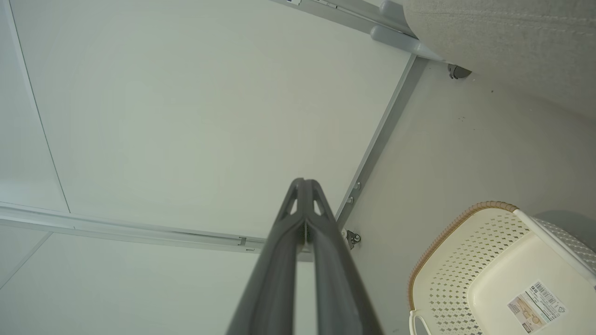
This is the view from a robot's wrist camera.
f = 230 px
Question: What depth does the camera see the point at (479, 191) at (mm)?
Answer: 516 millimetres

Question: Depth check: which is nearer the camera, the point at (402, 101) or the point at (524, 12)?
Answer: The point at (524, 12)

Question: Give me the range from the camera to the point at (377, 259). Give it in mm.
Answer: 841 millimetres

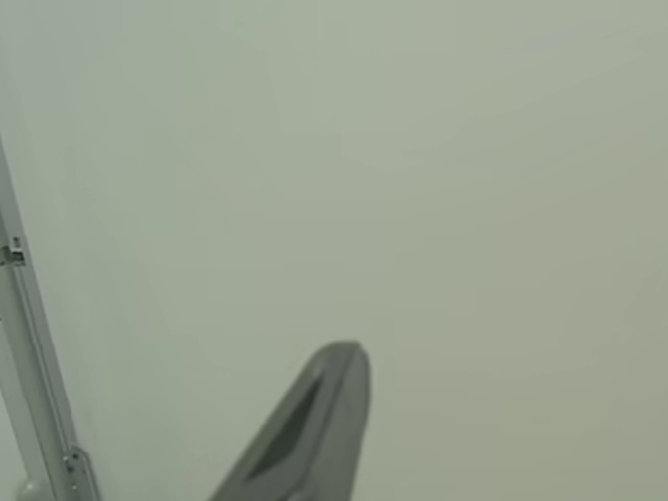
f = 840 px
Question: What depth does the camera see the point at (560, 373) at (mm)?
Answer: 827 millimetres

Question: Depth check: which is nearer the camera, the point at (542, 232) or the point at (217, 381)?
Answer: The point at (542, 232)

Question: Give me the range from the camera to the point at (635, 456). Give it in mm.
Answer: 812 millimetres

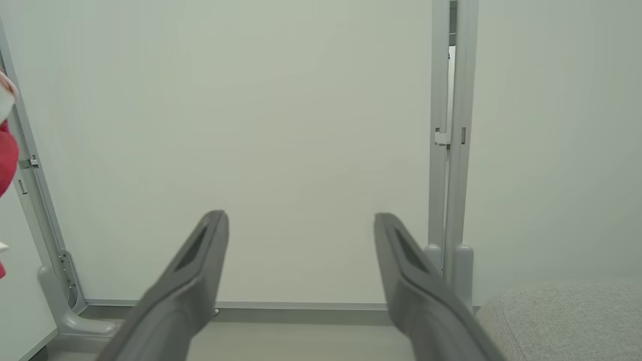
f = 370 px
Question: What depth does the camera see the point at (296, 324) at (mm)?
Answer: 947 millimetres

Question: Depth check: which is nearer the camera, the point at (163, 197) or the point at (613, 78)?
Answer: The point at (613, 78)

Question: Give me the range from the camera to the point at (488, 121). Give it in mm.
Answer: 774 millimetres

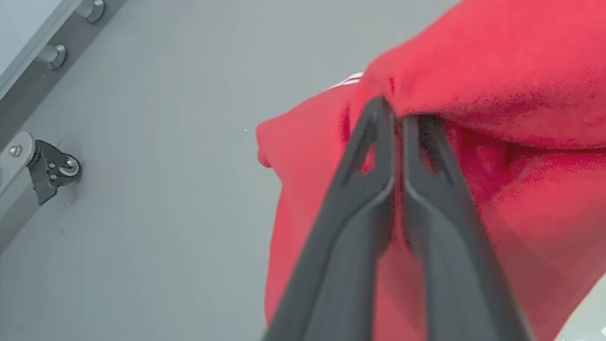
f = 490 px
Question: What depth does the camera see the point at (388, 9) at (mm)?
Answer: 485 millimetres

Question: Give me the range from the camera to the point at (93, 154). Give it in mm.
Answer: 678 millimetres

